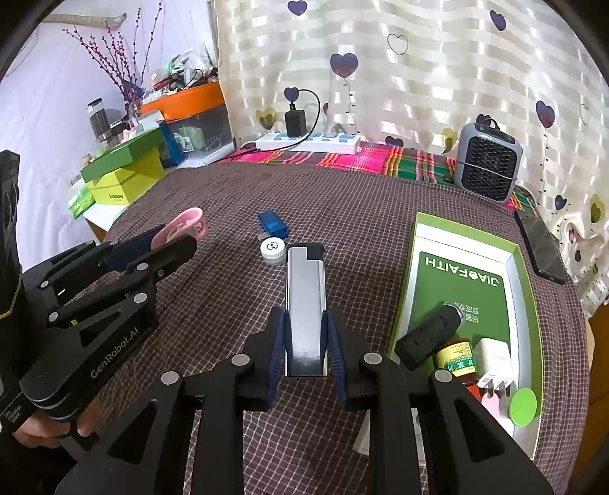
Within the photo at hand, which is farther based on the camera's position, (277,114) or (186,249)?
(277,114)

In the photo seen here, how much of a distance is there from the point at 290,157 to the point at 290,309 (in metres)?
0.444

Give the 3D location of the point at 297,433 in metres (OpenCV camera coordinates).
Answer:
(-0.004, 0.128, 0.133)

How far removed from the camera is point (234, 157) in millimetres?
532

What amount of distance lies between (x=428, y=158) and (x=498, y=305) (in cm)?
38.7

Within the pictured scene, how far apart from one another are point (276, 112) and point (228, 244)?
486 mm

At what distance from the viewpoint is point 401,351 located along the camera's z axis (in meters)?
0.153

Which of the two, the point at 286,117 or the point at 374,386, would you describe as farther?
the point at 286,117

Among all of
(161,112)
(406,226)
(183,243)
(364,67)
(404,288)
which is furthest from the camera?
(161,112)

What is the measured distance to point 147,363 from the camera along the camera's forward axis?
17.6cm

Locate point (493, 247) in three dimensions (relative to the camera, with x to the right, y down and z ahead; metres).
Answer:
(0.229, -0.009, 0.213)

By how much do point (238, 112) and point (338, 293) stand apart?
59.6cm

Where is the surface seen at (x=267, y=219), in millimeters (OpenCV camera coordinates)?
(-45, -47, 296)

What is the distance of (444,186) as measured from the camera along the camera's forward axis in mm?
338

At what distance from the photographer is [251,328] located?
0.203 meters

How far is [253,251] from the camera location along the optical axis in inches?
10.73

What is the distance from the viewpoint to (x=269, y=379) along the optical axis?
0.238ft

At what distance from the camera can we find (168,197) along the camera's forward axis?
1.354ft

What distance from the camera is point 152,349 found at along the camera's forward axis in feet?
0.613

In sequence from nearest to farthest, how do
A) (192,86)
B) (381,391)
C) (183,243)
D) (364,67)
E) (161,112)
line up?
1. (381,391)
2. (183,243)
3. (364,67)
4. (192,86)
5. (161,112)

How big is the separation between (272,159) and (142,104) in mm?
496

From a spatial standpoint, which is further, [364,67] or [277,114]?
[277,114]

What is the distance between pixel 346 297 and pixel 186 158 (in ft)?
2.088
